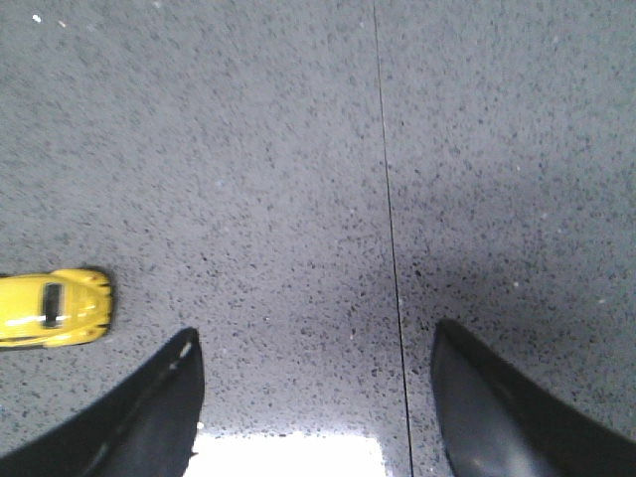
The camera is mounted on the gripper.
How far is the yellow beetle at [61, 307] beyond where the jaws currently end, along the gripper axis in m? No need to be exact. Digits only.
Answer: 0.15
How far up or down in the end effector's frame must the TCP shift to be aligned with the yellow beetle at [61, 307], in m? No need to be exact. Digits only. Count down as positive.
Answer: 0.07
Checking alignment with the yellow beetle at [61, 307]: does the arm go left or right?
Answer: left
